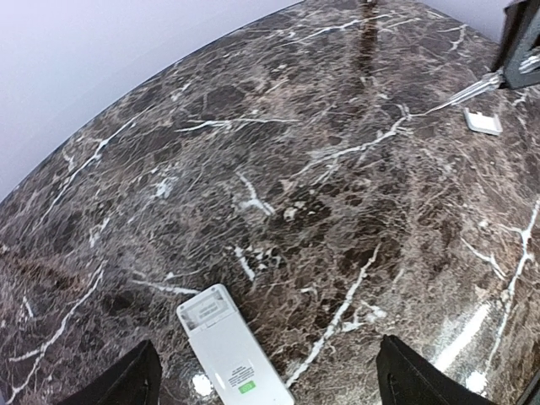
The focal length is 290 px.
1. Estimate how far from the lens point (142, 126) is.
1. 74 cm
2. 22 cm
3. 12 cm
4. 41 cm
4
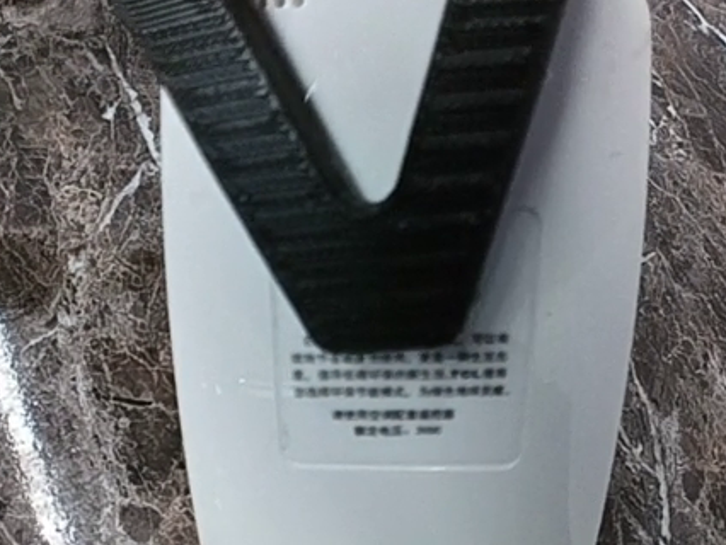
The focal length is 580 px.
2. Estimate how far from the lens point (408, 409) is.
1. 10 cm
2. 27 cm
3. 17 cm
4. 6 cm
4
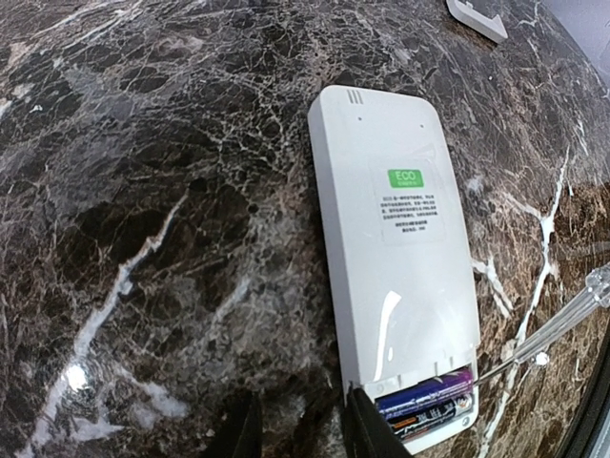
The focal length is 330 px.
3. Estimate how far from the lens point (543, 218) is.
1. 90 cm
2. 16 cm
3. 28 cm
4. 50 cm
2
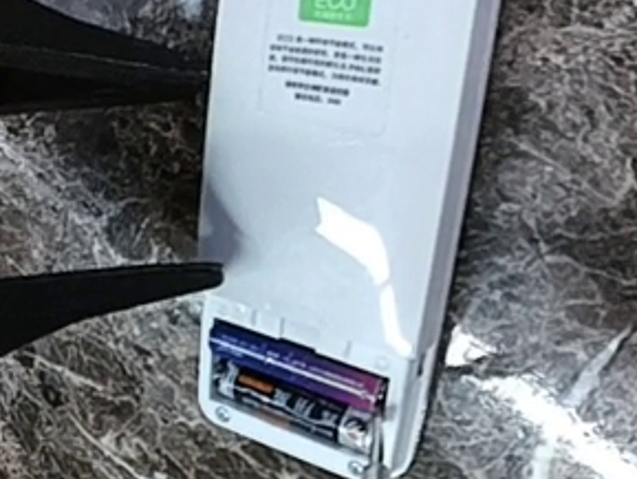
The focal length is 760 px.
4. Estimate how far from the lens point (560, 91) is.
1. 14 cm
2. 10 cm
1
